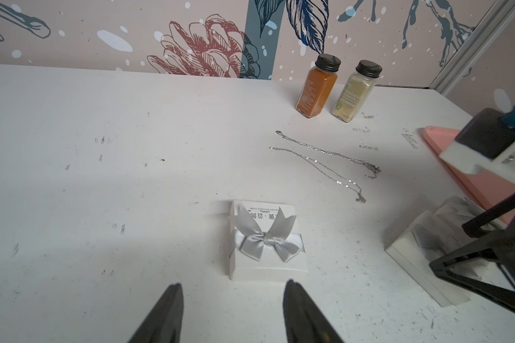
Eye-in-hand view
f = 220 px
Sideways adjustment for the white box located at column 269, row 269, in mm? Format: JSON Positive means right.
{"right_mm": 35}

Sideways adjustment for the bow, in mm? Format: JSON Positive means right.
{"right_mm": 41}

How far forward must the end effector still travel before its fingertips draw level with the bow, in mm? Format: JSON
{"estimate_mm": 104}

Tell me the along-axis distance from the gripper's tips to the white box located at column 269, row 269. Give it in mm. Format: JSON
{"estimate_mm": 81}

